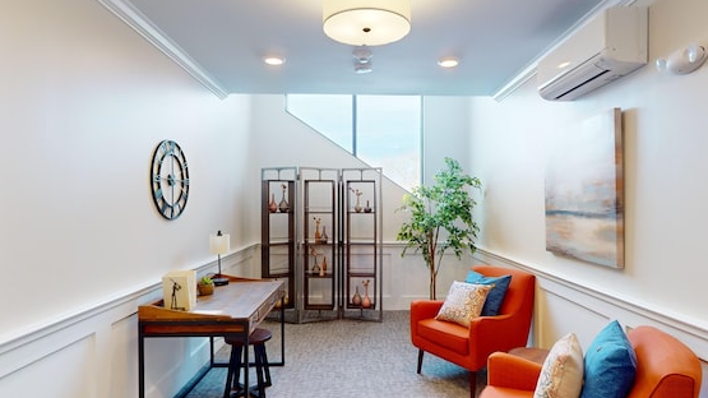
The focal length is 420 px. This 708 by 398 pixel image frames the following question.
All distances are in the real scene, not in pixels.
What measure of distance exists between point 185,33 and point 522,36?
2184 millimetres

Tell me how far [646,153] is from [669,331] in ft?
2.74

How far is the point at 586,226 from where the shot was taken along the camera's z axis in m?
2.45

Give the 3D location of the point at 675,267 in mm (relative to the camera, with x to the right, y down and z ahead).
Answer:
(1439, 305, 1805)

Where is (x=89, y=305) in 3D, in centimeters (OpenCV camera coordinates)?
(-132, 53, 215)

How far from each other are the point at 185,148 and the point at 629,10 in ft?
9.98

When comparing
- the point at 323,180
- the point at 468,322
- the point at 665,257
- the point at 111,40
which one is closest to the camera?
the point at 665,257

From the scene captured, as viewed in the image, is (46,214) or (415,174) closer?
(46,214)

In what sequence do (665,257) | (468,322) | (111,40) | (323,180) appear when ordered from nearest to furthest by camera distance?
1. (665,257)
2. (111,40)
3. (468,322)
4. (323,180)

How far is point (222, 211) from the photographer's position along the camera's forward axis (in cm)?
439

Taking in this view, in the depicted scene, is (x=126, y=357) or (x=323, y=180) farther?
(x=323, y=180)

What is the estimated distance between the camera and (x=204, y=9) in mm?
2417

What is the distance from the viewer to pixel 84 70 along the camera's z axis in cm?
213

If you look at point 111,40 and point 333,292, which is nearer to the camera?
point 111,40

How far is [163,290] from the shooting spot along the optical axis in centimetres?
258

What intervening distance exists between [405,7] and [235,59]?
184 centimetres

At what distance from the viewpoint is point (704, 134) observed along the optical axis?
165 cm

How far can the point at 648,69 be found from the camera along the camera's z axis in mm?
1982

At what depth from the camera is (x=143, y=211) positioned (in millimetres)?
2699

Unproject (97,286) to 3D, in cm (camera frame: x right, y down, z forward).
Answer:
(-133, 46, 224)

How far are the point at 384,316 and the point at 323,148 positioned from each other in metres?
2.34

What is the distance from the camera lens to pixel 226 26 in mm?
2638

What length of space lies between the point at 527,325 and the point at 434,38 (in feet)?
7.38
